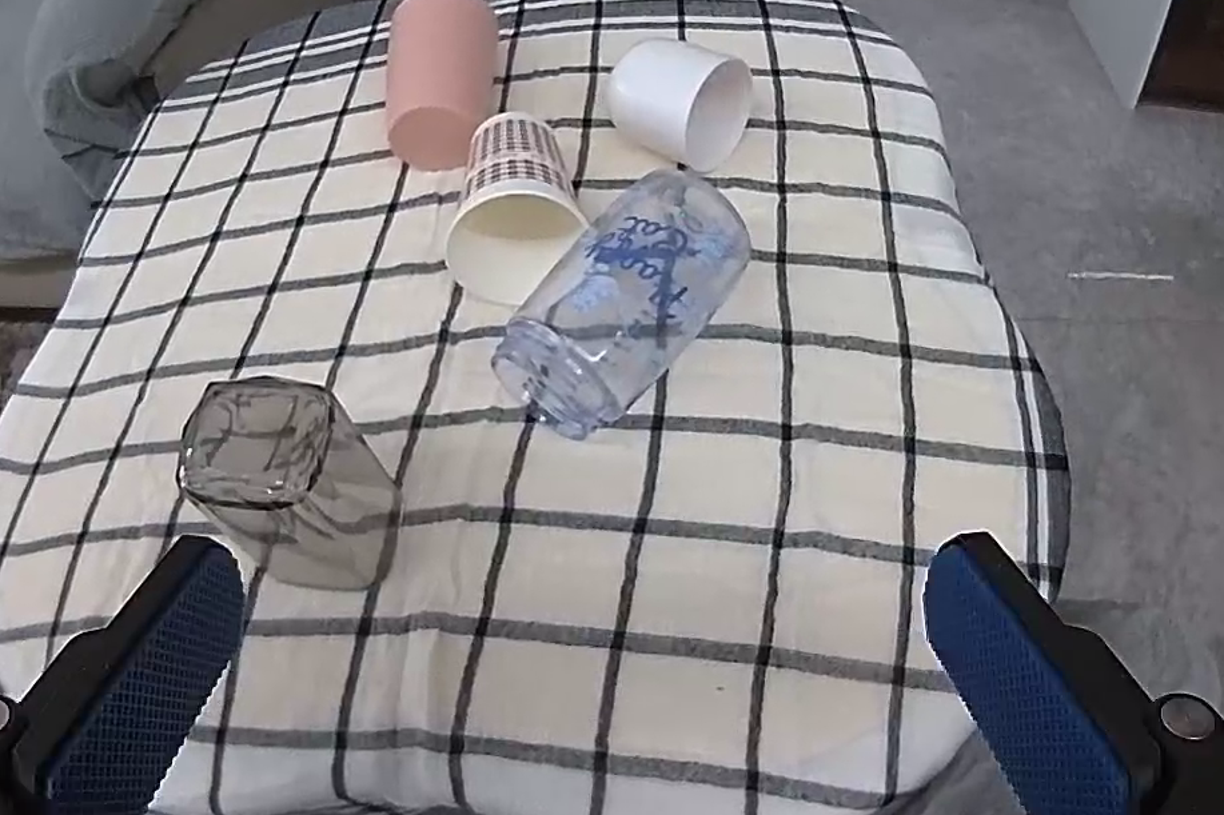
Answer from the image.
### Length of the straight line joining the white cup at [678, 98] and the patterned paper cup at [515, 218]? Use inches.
about 4.4 inches

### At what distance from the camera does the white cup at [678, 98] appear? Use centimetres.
about 42.5 centimetres

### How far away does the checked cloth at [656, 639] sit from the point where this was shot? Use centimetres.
about 31.1 centimetres

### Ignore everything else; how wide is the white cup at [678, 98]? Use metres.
about 0.083 metres

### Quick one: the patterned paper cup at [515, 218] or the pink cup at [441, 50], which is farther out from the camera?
the pink cup

